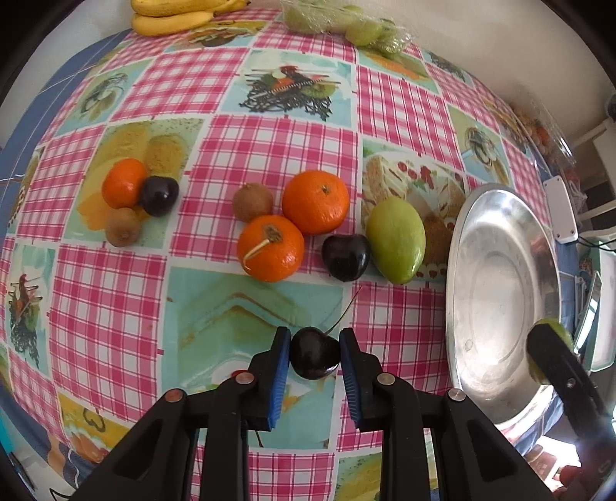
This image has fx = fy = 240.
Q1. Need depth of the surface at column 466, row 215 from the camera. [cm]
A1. 14.3 centimeters.

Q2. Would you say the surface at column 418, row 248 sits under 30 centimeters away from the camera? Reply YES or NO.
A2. YES

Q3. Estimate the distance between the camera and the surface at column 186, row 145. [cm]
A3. It's about 14.5 centimeters away.

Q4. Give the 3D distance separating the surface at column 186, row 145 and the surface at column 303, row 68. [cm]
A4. Somewhere around 14.7 centimeters.

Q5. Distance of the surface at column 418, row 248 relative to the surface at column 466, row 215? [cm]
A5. I get 5.8 centimeters.

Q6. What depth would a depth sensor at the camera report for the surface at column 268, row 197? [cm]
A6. About 13.1 centimeters from the camera.

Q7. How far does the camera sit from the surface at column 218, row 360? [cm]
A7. Estimated at 12.8 centimeters.

